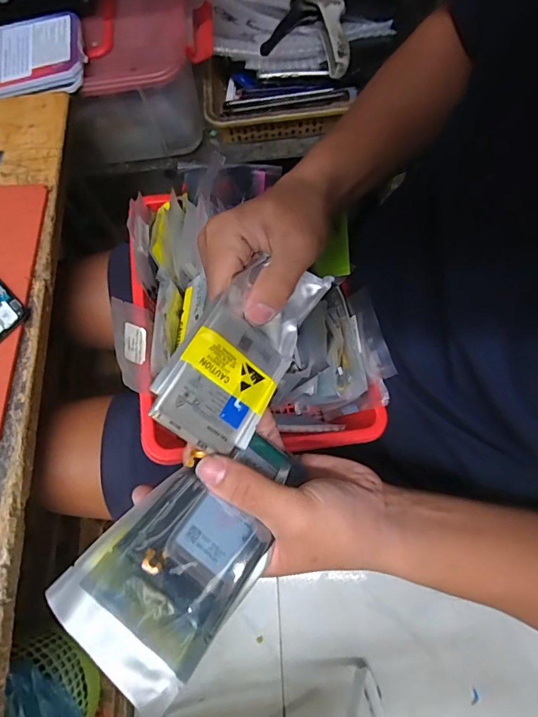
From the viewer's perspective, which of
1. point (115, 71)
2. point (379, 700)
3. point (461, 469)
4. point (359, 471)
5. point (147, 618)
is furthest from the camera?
point (379, 700)

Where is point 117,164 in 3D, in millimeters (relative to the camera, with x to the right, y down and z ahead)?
(-228, -292, 622)

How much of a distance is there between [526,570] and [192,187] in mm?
395

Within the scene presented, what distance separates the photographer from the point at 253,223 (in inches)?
10.50

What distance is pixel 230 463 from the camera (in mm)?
254

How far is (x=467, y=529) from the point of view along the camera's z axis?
11.38 inches

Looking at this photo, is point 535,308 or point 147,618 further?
point 535,308

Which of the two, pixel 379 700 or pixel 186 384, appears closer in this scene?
pixel 186 384

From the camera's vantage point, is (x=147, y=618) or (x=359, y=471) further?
(x=359, y=471)

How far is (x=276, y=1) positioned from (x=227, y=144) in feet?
0.592

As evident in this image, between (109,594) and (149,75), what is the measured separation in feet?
1.715

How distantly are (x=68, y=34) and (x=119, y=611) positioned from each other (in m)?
0.573

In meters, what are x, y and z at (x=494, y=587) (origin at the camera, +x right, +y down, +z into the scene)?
(0.139, 0.142, 0.279)

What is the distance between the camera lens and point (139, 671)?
0.219 metres

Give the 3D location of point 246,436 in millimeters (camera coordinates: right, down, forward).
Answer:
(-15, 49, 274)

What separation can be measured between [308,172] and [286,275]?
0.093 m

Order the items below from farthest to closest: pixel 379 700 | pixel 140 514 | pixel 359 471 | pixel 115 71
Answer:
pixel 379 700
pixel 115 71
pixel 359 471
pixel 140 514

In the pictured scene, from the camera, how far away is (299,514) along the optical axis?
0.796 ft

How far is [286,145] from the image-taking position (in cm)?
62.3

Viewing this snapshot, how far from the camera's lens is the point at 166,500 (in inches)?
9.91

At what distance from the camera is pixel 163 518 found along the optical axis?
0.807 feet

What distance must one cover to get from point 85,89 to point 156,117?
0.326 feet

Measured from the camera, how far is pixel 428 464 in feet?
1.362
